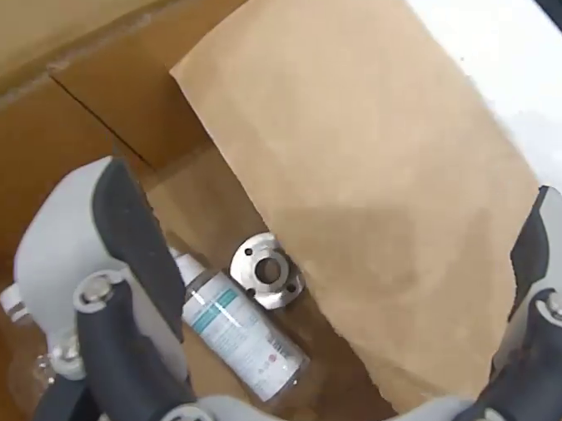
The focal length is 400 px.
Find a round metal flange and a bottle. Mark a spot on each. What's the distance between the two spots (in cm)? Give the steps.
Round metal flange: at (261, 266), depth ≈ 29.7 cm
Bottle: at (228, 321), depth ≈ 25.6 cm
Offset in the image plane ≈ 3.0 cm
Depth offset = 29.7 - 25.6 = 4.1 cm
Straight-line distance = √(offset in the image plane² + depth offset²) = √(3.0² + 4.1²) = 5.1 cm
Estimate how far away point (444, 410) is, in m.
0.06
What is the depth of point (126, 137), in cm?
24.4
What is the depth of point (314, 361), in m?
0.29
